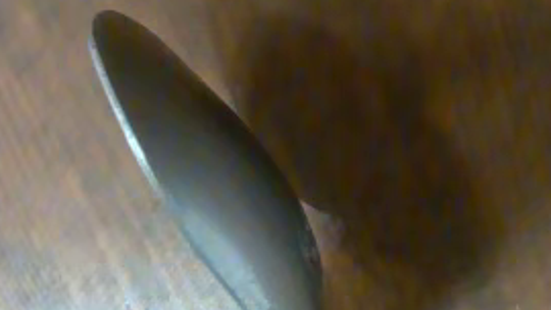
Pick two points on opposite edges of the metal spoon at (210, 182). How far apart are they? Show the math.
Physical span: about 1.3 cm
Endpoints: (170, 211), (262, 147)
Span in pixels = sqrt((262 - 170)^2 + (211 - 147)^2) = 112 px
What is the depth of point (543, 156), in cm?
8.2
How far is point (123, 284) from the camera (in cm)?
9.1
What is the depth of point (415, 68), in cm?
7.9
